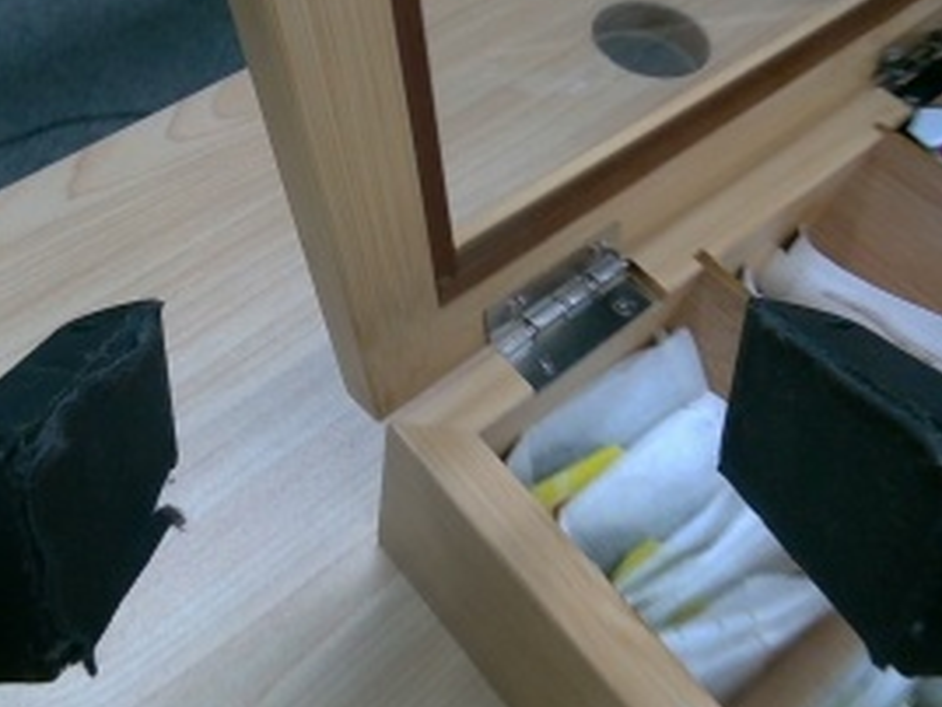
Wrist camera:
Of the hinge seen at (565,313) and the lid, is the lid the one that isn't nearer the camera? yes
Suppose the picture is drawn on a screen starting at its bottom row. Which shows up first, the lid or the hinge? the hinge
If the image is revealed gradually from the bottom up, which of the lid or the hinge appears last? the lid
